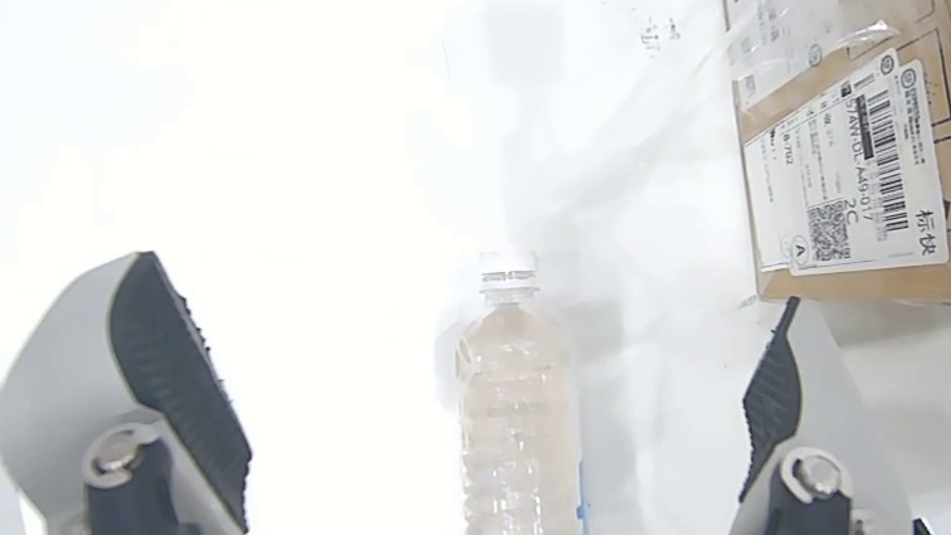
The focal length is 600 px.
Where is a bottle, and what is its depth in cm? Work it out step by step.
Position in the image: (522, 441)
Opposite edges: (459, 442), (579, 435)
Apparent span = √((579 - 459)² + (442 - 435)²) = 120 px
Physical span ≈ 5.9 cm
Depth = focal length × physical span / apparent span = 600 × 5.9 / 120 = 29.5 cm
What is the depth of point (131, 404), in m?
0.083
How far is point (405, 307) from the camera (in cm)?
34.4
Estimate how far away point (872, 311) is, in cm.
35.8
